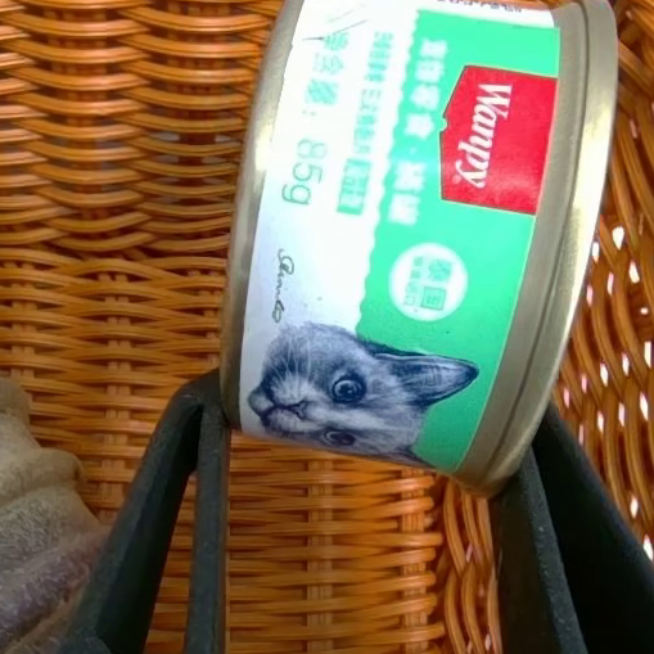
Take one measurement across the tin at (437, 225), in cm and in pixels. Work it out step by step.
Actual size ≈ 4.2 cm
Opposite edges: (239, 189), (586, 253)
Size in the image = sqrt((586 - 239)^2 + (253 - 189)^2) = 353 px
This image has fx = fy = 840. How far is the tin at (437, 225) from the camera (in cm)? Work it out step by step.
Distance = focal length * actual size / size in the image = 840 * 4.2 / 353 = 10.0 cm
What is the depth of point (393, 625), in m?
0.196
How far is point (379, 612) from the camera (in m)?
0.195
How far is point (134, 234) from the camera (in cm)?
21.4
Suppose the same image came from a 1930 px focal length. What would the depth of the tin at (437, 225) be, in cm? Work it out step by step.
Distance = focal length * actual size / size in the image = 1930 * 4.2 / 353 = 23.0 cm
